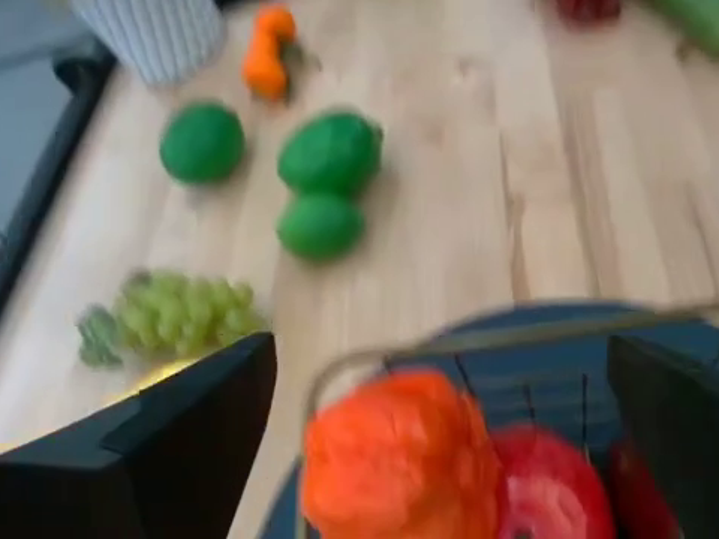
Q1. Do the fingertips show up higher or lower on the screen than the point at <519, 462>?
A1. higher

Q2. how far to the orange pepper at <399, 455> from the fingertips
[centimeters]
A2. around 6.2 cm

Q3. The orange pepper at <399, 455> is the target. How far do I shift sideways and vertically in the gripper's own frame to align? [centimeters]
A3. left by 0.9 cm and down by 5.3 cm

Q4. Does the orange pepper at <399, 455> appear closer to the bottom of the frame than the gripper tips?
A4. yes

